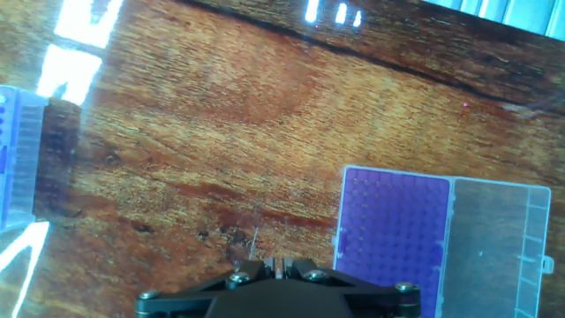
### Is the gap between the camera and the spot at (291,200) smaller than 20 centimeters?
no

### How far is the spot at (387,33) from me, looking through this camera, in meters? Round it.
Maybe 0.35 meters.

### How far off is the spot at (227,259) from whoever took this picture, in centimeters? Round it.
36 centimeters.

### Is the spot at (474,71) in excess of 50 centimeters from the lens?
no

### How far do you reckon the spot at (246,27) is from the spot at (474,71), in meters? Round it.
Straight line: 0.21 meters.

